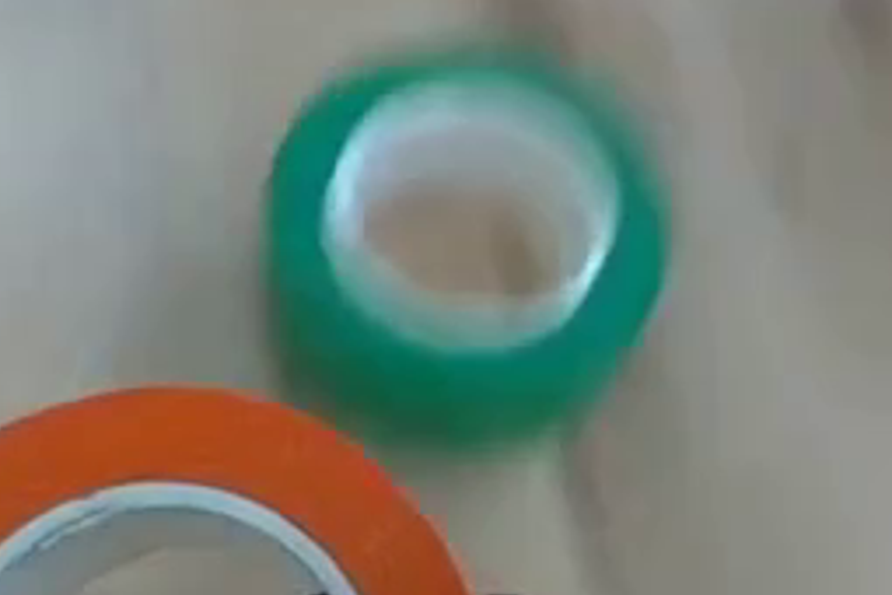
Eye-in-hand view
the green tape roll at (442,365) real width (centimeters)	6.0
line length the green tape roll at (442,365) to the orange-red tape roll at (176,435) (centimeters)	6.2
the green tape roll at (442,365) distance to camera (centimeters)	16.3
